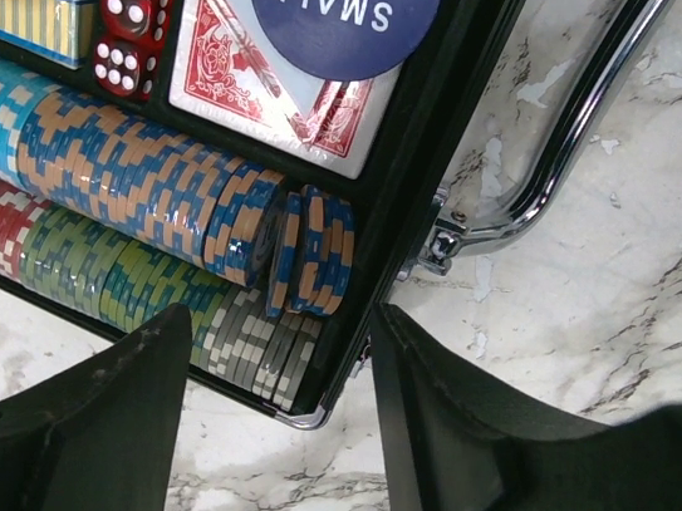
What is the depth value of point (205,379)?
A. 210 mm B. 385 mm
A.
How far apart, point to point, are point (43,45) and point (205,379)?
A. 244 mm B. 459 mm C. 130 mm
C.
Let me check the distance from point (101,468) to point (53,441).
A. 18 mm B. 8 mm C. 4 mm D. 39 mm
A.
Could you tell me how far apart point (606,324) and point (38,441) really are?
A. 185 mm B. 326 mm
A.
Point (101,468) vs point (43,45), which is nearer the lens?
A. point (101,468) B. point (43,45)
A.
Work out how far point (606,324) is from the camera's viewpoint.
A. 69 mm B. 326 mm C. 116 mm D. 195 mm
D.
